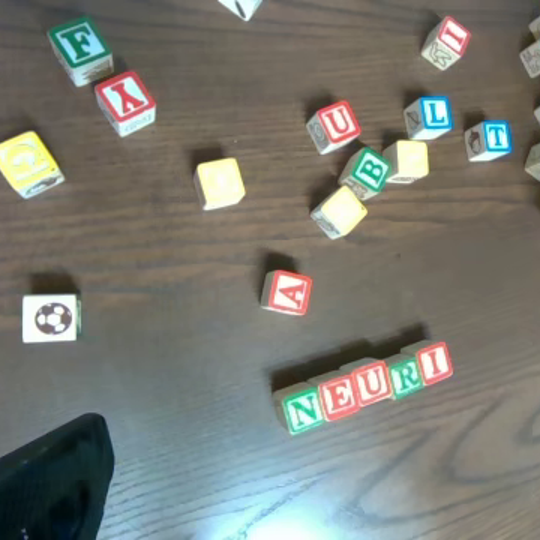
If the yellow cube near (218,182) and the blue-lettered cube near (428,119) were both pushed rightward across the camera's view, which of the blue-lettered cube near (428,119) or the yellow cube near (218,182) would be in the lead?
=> The blue-lettered cube
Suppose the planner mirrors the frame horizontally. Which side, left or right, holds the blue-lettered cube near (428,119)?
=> Left
